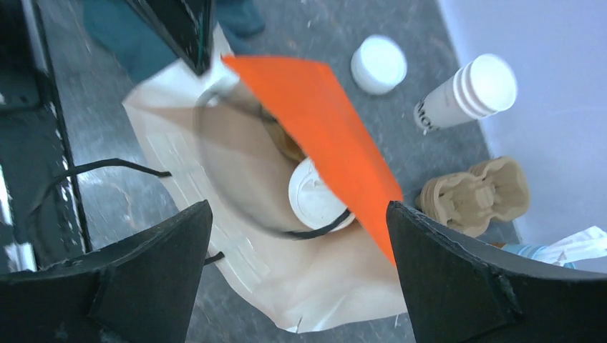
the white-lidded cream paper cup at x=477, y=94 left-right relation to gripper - right
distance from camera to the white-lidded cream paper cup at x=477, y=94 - 44.7 cm
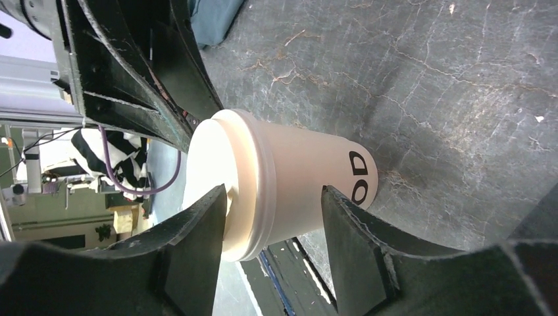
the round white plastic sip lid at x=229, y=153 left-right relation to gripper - left
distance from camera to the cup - 14.5 cm
